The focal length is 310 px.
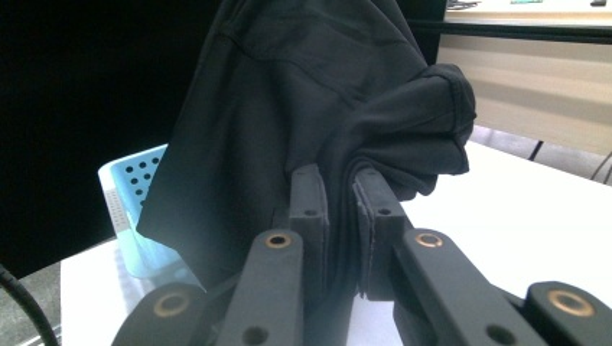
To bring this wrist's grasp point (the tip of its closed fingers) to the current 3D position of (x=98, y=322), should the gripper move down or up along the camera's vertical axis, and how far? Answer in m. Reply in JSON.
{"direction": "down", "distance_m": 0.124}

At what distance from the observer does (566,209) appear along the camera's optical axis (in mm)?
343

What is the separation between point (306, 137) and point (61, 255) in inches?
55.57

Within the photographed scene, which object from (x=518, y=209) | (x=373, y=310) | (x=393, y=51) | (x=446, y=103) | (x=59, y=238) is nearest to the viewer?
(x=446, y=103)

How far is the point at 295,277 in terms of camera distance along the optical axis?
6.1 centimetres

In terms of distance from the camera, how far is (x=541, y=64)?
1.192m

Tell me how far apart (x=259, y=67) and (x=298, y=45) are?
0.025 meters

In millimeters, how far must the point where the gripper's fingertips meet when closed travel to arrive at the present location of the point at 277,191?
49

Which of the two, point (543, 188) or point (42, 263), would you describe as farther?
point (42, 263)

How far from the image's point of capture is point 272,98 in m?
0.172

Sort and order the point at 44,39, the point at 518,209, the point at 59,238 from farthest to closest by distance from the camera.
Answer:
1. the point at 59,238
2. the point at 44,39
3. the point at 518,209

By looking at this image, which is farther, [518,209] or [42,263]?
[42,263]

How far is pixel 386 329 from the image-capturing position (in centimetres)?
24.9

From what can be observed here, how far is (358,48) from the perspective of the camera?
0.542 feet

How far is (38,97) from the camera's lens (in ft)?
2.783

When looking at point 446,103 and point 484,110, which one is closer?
point 446,103

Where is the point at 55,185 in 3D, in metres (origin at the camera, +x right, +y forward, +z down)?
(-0.797, 0.994, 0.037)

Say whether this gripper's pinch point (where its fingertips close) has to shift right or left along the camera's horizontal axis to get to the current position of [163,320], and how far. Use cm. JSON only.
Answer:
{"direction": "left", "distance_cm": 3.3}

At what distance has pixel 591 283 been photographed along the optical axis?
0.265m

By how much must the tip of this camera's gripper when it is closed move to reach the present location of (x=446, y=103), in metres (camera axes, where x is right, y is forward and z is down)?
(0.049, 0.014, -0.037)

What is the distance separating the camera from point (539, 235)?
1.034 feet

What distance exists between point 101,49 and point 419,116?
3.316ft

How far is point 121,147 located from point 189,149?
3.301ft

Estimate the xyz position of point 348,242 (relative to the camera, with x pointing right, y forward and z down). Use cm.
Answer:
(1.4, 10.1, 2.2)

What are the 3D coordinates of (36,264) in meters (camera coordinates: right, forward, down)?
(-0.979, 1.135, 0.332)

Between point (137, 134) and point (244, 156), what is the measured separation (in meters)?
1.006

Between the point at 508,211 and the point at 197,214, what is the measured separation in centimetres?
33.8
